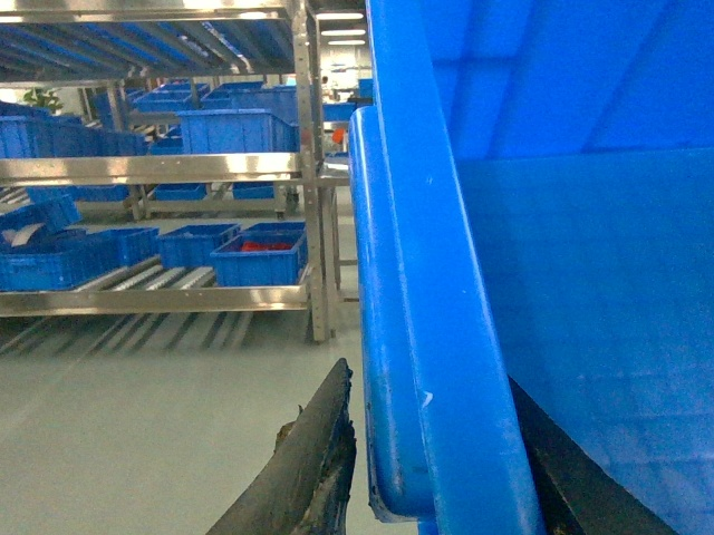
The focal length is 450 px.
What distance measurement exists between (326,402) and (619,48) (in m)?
0.227

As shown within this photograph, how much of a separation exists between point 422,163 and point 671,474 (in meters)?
0.210

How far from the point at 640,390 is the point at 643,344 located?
2.6cm

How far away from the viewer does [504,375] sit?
3.24 inches

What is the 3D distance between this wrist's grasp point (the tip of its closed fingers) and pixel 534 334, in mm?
164

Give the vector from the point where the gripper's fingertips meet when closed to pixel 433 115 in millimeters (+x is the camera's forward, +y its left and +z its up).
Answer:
(1, -6, 59)

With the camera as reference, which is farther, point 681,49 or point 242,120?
point 242,120

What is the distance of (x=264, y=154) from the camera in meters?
1.608

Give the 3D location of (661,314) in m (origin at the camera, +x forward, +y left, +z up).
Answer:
(0.248, -0.162, -0.020)

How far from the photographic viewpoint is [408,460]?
72 mm

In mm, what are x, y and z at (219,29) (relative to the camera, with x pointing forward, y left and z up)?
(1712, 564, 949)

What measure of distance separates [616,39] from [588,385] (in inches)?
6.63

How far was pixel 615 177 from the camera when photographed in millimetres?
290

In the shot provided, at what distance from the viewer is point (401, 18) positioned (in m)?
0.124

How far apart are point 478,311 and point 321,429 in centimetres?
3.6

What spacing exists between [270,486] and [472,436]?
0.032 m

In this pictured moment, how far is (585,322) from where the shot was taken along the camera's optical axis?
246mm

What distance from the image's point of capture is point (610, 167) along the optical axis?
293 mm

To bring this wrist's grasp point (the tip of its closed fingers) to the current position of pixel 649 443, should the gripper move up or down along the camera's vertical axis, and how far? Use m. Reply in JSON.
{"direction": "down", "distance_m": 0.057}

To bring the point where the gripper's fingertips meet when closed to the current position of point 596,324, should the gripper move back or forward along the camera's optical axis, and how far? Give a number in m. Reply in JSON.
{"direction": "forward", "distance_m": 0.145}

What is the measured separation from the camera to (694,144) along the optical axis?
0.296 meters

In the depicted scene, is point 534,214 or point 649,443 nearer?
point 649,443

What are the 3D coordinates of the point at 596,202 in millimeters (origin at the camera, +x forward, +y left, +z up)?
(282, -143, 48)

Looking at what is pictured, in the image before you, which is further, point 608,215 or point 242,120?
point 242,120

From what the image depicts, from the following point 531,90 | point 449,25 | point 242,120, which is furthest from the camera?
point 242,120

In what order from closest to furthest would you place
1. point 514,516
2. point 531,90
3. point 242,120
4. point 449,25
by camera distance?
point 514,516
point 449,25
point 531,90
point 242,120

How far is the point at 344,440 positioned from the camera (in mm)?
88
